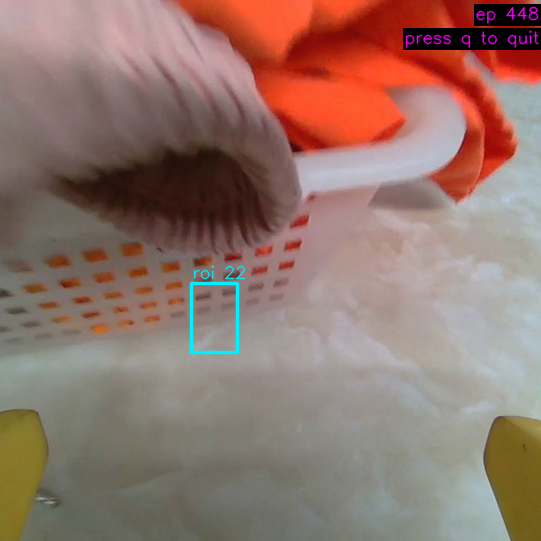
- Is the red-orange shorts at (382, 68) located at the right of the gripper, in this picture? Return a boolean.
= true
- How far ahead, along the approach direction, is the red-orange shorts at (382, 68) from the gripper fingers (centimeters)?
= 8
